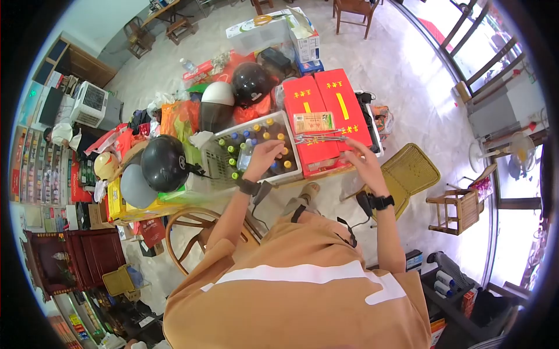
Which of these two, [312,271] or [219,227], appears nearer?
[312,271]

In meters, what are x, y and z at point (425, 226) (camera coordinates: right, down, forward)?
(1.421, 0.484, 1.304)

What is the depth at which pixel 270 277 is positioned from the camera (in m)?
0.236

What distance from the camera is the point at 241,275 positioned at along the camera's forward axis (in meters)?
0.237

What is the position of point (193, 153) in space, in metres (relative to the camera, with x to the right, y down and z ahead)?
(-0.424, -0.114, 0.776)

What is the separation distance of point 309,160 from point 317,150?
4.2cm

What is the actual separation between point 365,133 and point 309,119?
7.83 inches

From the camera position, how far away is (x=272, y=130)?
91.1cm

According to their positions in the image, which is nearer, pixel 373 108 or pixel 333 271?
pixel 333 271

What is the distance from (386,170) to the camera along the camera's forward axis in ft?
3.728

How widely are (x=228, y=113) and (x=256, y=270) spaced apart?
876 mm

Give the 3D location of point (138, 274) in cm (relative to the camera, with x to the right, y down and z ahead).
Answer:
(-205.2, 137.4, 163.8)

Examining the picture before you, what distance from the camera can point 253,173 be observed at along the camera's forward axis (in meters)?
0.461

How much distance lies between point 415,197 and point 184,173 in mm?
1814

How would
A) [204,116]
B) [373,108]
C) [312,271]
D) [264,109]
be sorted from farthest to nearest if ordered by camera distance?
[373,108], [264,109], [204,116], [312,271]

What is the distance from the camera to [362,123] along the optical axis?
0.549 meters

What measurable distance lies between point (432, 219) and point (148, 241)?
2816 mm

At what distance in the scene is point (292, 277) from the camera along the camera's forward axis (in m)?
0.241

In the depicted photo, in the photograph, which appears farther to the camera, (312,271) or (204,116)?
(204,116)

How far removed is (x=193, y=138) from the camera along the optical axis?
83.4 centimetres

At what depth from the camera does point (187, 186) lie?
2.307ft

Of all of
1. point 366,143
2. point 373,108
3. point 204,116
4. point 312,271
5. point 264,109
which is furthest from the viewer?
point 373,108

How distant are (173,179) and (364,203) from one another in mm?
682
